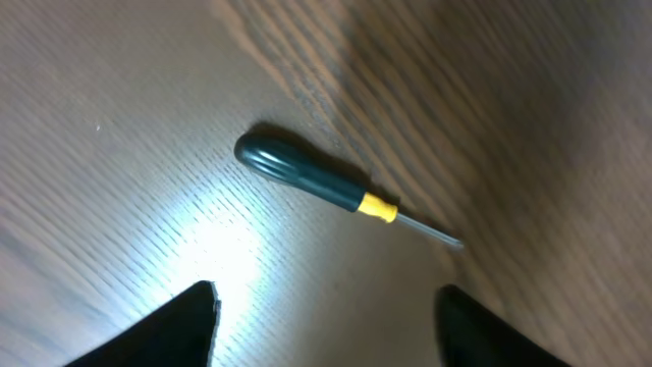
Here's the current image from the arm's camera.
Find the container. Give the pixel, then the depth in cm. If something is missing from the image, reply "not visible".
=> not visible
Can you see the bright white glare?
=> Yes.
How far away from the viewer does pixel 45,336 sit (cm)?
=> 22.3
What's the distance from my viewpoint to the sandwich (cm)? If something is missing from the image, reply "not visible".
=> not visible
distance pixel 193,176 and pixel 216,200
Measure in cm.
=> 2.0
